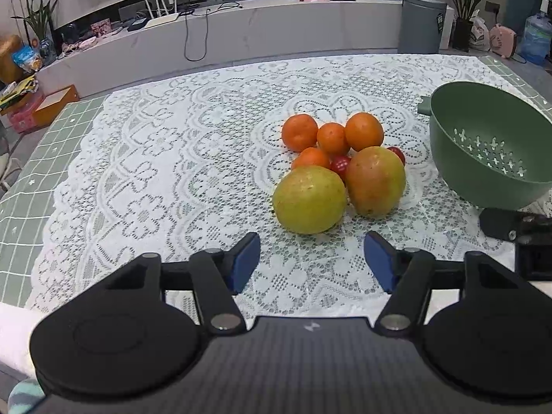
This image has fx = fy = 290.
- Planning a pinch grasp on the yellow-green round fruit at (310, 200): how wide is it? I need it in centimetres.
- about 6.7 centimetres
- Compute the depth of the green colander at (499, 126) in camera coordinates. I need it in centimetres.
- about 35.6 centimetres
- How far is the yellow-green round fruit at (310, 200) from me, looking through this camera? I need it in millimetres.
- about 247 millimetres
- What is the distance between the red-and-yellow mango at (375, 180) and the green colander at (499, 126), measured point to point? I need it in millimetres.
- about 245 millimetres
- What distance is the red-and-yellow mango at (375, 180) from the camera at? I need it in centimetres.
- about 26.7 centimetres
